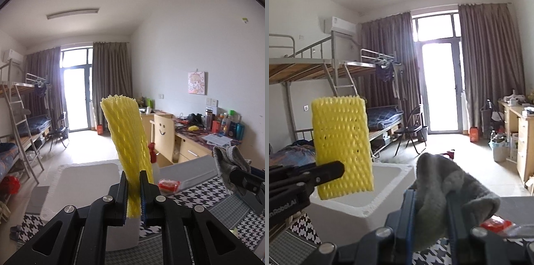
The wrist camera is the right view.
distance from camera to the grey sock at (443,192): 10.6 cm
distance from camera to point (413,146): 343.3 cm
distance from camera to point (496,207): 10.6 cm
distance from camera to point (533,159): 150.3 cm
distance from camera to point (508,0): 273.2 cm
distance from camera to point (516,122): 222.5 cm
